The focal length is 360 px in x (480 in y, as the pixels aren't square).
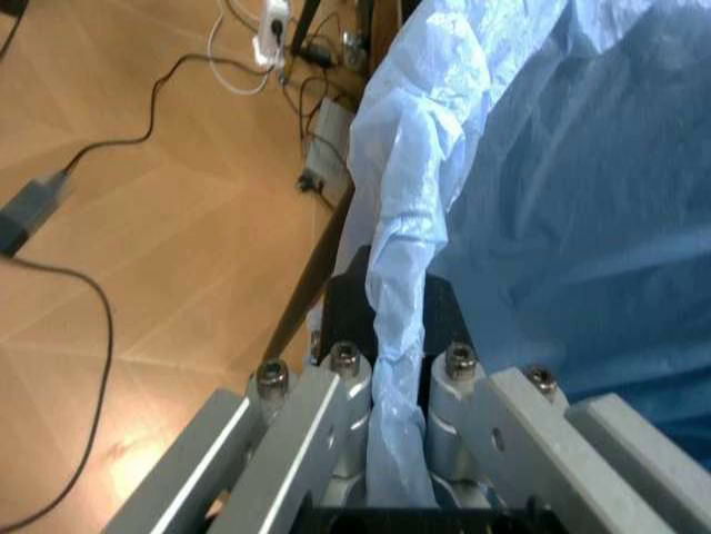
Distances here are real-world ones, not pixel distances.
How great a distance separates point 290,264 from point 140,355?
1.279ft

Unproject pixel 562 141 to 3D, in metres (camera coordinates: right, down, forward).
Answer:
(0.096, -0.044, 0.167)

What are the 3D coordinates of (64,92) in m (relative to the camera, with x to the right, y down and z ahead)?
(-0.733, -0.332, 0.896)

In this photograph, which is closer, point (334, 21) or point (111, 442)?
point (111, 442)

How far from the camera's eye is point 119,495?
67.2 cm

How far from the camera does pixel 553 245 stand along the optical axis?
0.192 metres

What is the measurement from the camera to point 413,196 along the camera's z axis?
0.092 metres

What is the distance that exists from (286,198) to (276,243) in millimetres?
122

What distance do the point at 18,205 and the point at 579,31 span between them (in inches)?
39.18

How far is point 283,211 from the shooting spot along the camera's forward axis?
1040 mm

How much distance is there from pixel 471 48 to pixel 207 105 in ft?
3.640

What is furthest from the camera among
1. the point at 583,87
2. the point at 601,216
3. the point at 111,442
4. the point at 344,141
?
the point at 344,141

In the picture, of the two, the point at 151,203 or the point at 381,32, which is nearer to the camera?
the point at 151,203

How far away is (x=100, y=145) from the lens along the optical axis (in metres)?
0.886

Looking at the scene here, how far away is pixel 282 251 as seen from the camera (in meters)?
0.993

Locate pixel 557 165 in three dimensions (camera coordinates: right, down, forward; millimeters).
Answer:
(97, -37, 173)

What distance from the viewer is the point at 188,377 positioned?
0.788m

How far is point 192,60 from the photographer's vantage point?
3.597ft

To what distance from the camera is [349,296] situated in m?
0.111

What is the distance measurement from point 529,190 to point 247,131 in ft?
3.396

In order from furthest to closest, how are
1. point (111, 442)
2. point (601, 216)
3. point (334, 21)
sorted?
point (334, 21) → point (111, 442) → point (601, 216)

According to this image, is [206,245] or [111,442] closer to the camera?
[111,442]

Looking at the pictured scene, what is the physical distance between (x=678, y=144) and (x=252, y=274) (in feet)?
2.883
